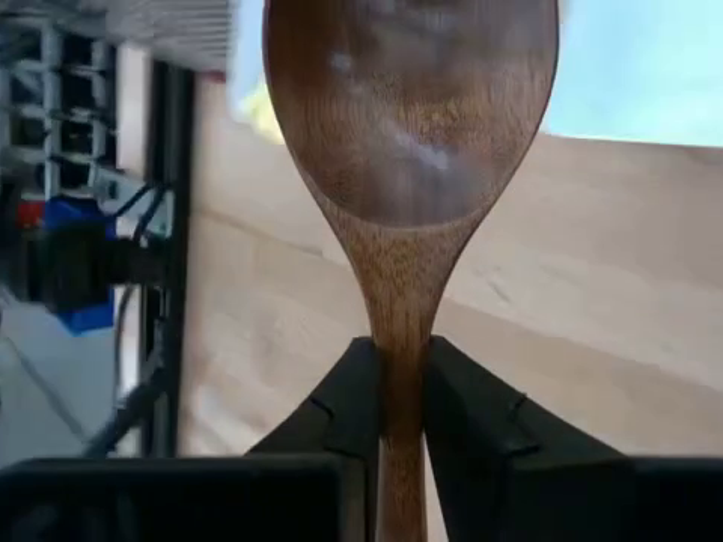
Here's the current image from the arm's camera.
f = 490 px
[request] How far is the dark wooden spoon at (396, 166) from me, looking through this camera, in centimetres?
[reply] 9.4cm.
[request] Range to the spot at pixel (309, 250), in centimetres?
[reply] 41.0cm.
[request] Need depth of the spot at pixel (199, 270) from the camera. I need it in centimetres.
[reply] 52.2cm.
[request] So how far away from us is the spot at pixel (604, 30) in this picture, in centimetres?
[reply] 25.2cm.
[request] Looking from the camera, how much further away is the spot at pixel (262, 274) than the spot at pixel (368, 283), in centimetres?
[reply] 35.8cm.
